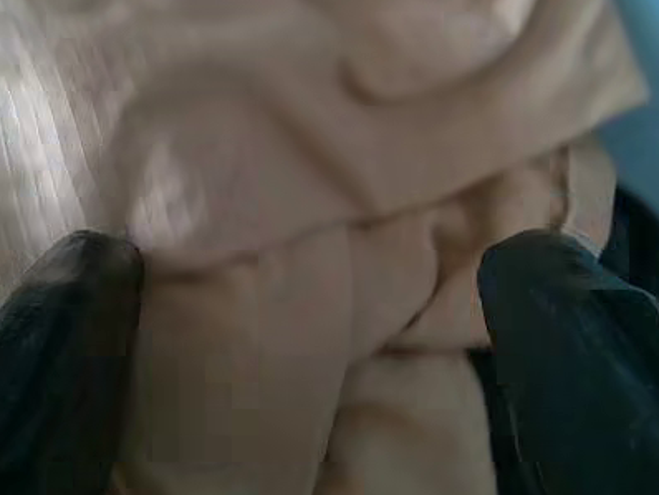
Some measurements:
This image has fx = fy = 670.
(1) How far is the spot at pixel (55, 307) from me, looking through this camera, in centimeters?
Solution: 7.2 cm.
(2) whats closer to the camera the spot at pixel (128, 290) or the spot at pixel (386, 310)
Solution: The spot at pixel (128, 290).
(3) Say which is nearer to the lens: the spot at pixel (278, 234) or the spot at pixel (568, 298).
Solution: The spot at pixel (568, 298).
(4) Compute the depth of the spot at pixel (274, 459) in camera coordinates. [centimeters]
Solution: 11.0 cm.
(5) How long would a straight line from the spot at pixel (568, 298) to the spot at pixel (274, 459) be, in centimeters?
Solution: 5.5 cm.
